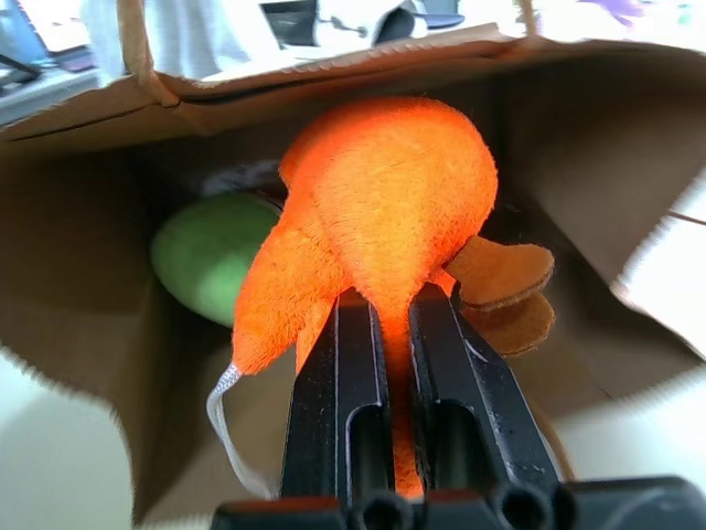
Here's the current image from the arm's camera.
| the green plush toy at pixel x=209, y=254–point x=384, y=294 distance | 12 centimeters. |
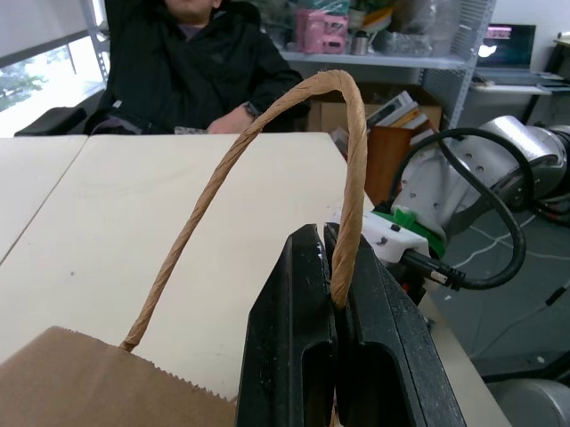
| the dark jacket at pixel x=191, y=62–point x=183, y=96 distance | 10 centimeters. |
